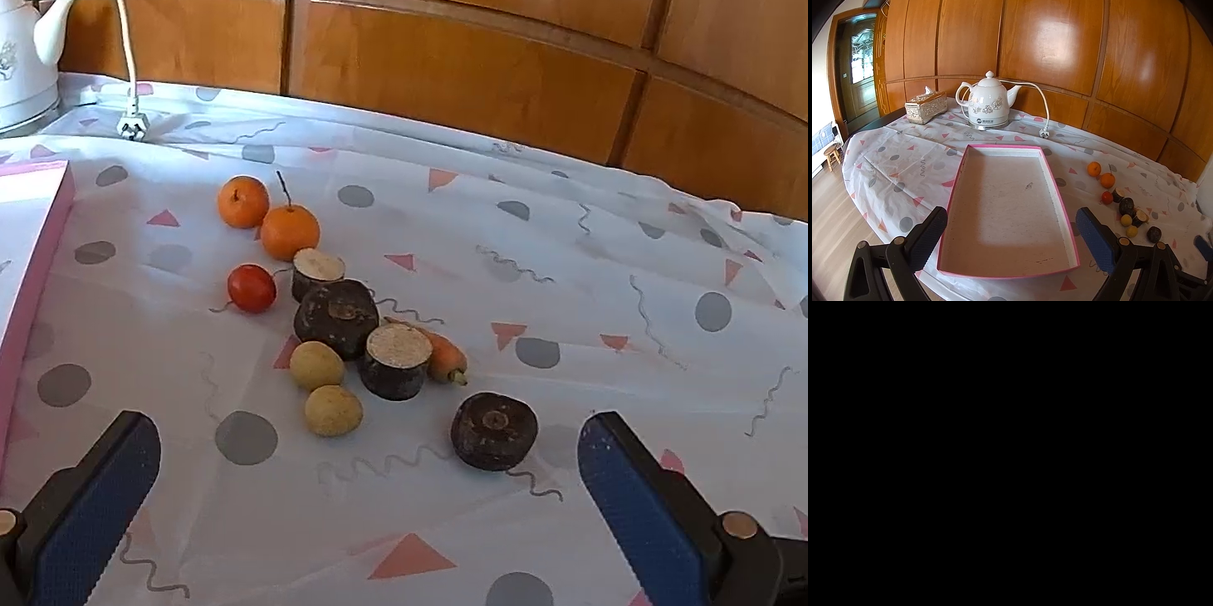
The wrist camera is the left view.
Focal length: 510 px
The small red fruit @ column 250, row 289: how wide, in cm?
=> 3.1 cm
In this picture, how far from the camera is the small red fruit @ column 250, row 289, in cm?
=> 29.4 cm
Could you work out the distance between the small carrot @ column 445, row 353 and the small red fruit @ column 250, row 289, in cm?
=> 11.8 cm
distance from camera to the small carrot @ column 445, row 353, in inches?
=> 10.8 in
